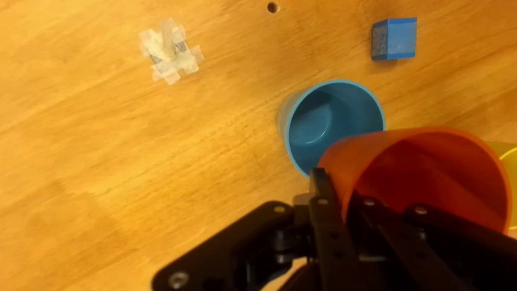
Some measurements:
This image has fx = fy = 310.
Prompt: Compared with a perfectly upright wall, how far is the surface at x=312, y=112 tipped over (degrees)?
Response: 83

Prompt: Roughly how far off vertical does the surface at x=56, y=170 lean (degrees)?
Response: 90

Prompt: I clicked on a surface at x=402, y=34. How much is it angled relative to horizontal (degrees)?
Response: 2

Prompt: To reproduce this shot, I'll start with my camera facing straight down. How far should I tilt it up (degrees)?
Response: 15

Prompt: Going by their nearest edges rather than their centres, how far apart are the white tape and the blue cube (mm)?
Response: 158

